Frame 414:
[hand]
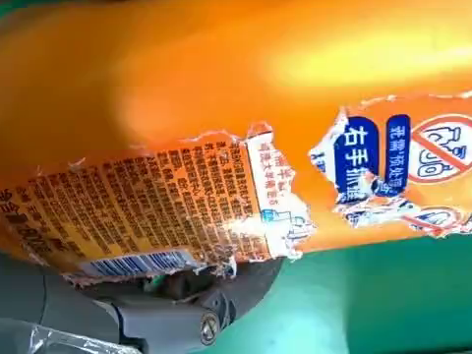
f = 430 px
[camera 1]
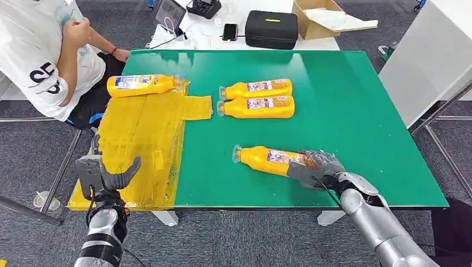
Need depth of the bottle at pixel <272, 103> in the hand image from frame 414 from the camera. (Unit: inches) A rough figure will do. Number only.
4
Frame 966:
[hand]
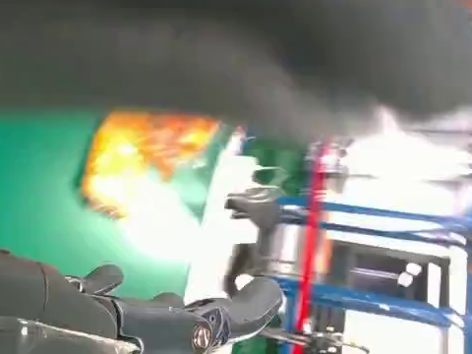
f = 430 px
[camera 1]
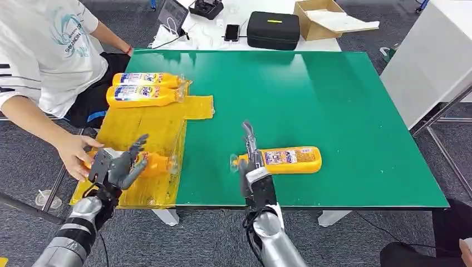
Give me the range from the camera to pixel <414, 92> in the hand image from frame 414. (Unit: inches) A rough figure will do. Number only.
4
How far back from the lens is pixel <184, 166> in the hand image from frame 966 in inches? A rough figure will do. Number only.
31
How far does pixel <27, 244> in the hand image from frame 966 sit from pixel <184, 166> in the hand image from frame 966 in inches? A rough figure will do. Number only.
16
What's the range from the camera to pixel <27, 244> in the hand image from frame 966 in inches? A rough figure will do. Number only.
16
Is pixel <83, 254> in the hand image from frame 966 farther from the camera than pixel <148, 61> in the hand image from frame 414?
yes
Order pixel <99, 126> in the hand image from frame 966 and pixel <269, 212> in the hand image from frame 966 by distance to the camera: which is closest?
pixel <99, 126> in the hand image from frame 966
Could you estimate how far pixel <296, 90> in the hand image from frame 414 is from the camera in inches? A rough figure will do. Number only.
4
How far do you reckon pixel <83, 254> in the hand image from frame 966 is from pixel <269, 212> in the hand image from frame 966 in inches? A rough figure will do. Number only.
28
